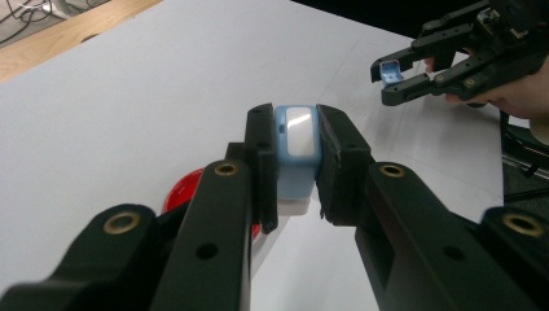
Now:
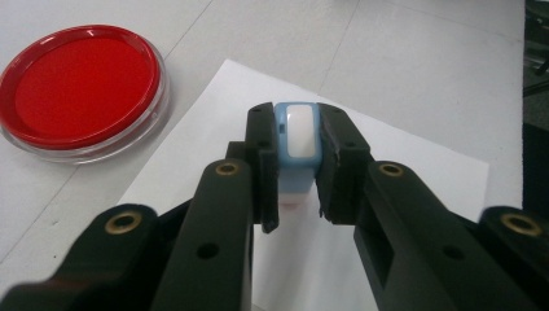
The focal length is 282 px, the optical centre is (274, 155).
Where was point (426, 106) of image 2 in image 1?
hidden
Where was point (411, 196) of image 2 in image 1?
on the gripper
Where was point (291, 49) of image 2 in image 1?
hidden
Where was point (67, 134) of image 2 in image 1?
hidden
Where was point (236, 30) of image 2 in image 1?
hidden
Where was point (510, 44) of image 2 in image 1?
[495, 199]
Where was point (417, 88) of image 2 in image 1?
hidden
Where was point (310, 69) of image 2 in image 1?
hidden
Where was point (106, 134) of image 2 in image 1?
hidden
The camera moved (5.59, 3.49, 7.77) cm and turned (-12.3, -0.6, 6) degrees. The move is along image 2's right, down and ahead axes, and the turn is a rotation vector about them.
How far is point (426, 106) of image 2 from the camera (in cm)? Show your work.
Same point in image 1: hidden, so can't triangulate
Depth by eye ≈ 15.6 cm
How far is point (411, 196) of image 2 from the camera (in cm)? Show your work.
Same point in image 1: it moves with the camera, so can't triangulate
Depth by eye ≈ 6.8 cm
